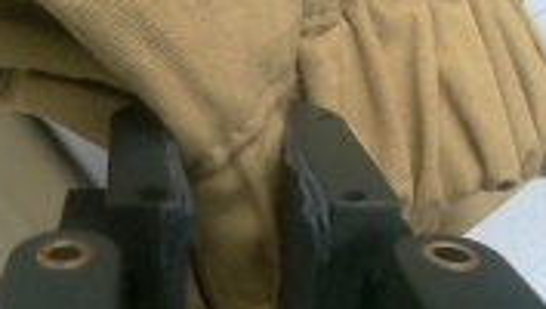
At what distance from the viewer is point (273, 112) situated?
0.366 feet

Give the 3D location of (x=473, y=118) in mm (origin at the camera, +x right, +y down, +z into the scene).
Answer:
(34, -6, 125)

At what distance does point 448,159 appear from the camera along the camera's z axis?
0.126 meters

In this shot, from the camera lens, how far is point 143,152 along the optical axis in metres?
0.094

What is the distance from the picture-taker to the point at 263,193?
0.348ft

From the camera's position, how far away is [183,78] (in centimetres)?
10.1

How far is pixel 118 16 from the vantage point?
0.319 feet

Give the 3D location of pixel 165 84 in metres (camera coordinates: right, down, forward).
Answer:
(-0.016, -0.010, 0.100)

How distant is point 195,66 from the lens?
10.2cm

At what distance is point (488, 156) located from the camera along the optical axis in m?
0.126

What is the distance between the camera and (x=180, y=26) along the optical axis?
101 millimetres
